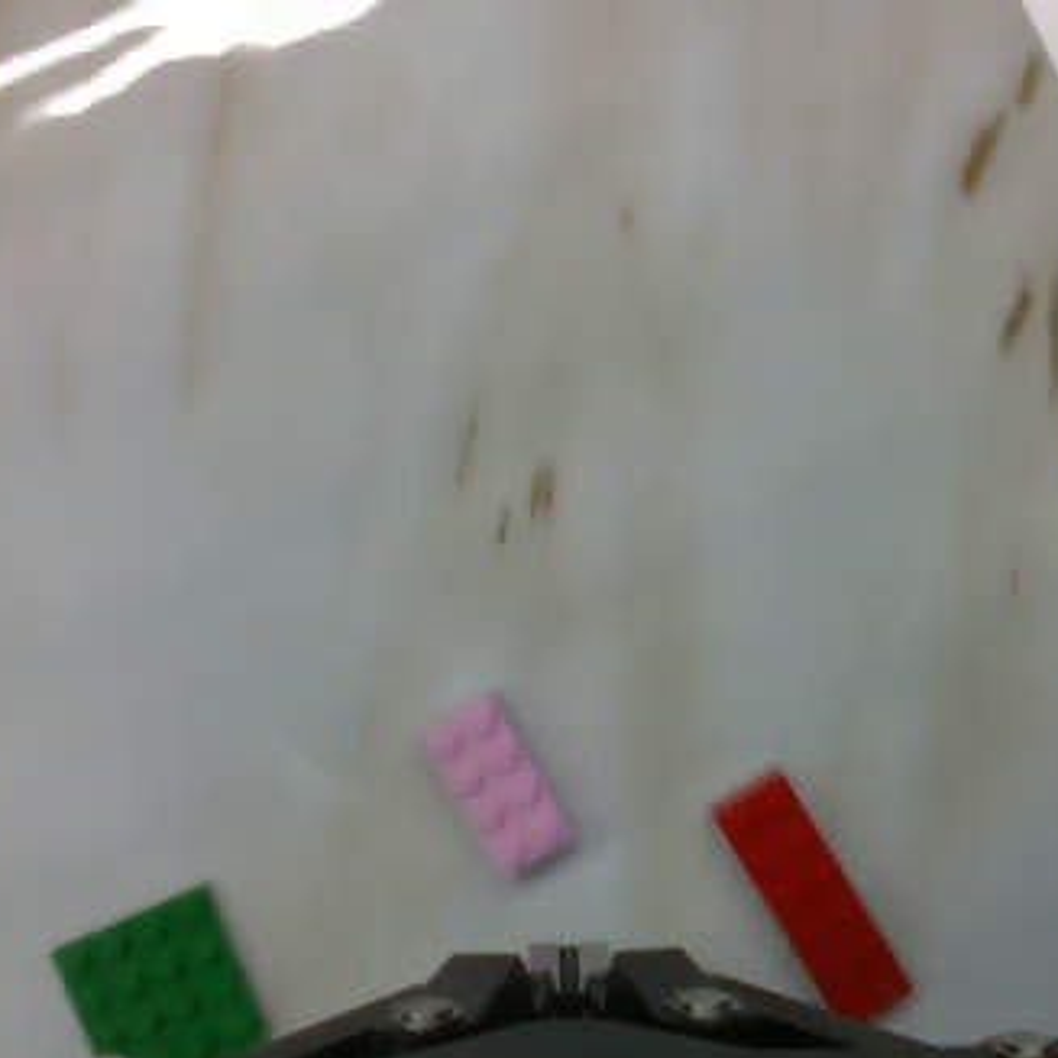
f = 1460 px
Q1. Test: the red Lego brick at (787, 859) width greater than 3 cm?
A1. No

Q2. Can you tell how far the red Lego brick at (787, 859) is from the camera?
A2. 28.2 cm

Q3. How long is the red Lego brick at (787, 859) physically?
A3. 5.1 cm

